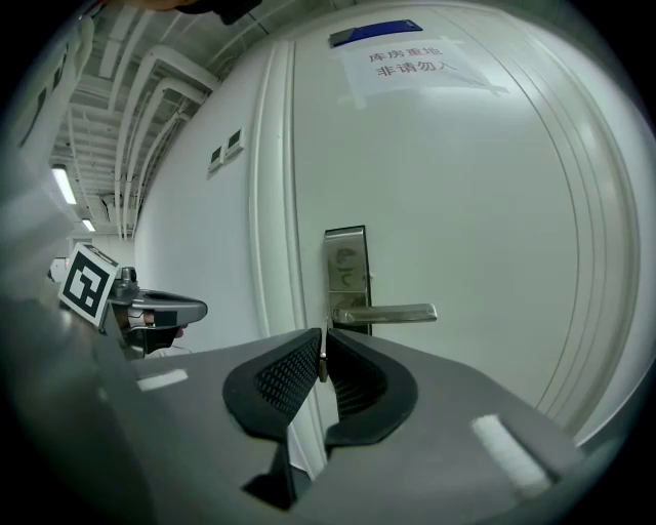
real distance point x=241, y=145 to point x=397, y=336: 60 cm
line length point x=264, y=213 to point x=286, y=215: 5 cm
point x=286, y=215/point x=241, y=145 closer to camera: Point x=286, y=215
far object point x=223, y=239 vs point x=283, y=186: Point x=223, y=239
depth to point x=397, y=336: 22 cm
